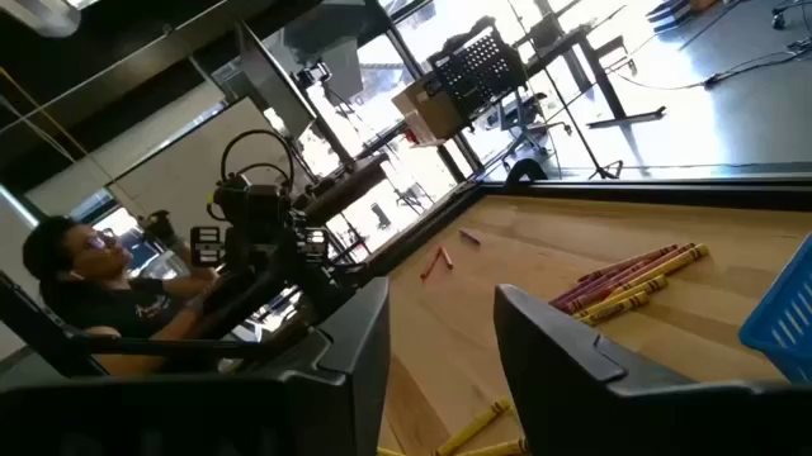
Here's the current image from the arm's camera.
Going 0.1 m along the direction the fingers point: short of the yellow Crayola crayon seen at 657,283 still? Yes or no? yes
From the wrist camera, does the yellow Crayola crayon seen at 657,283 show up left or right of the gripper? right
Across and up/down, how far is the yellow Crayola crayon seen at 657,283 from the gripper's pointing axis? right 0.192 m and down 0.107 m
